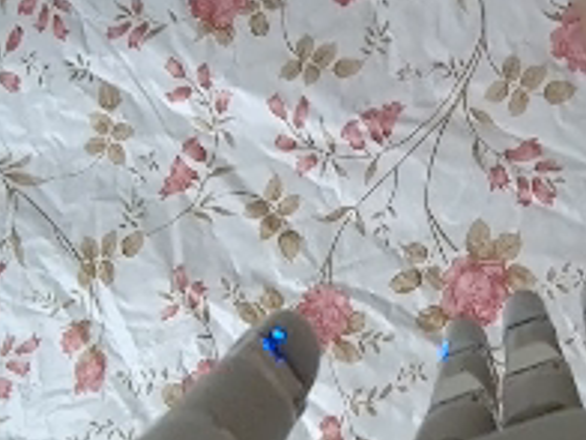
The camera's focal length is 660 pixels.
Which has the larger depth value, the surface at column 297, row 222 or the surface at column 7, row 187?
Options: the surface at column 7, row 187 | the surface at column 297, row 222
the surface at column 7, row 187

Please tell me the depth of the surface at column 94, row 157 as seen from the camera.
Options: 41.2 in | 25.6 in | 66.5 in | 107.3 in
25.6 in

I need the actual distance from the surface at column 121, row 384 to the surface at column 7, row 187, not the on-screen one.
Options: 5.6 in | 7.9 in
7.9 in

What's the range from the camera to the surface at column 121, row 384?
Options: 34.0 in | 48.6 in | 23.7 in | 16.6 in
23.7 in

